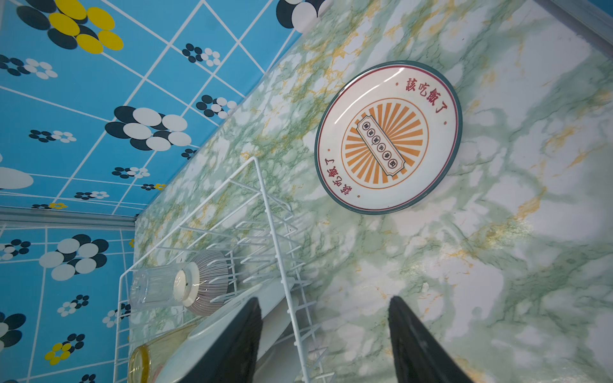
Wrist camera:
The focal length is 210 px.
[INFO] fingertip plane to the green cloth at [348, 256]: Not in frame
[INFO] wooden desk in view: False
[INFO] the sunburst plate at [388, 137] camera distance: 29 cm
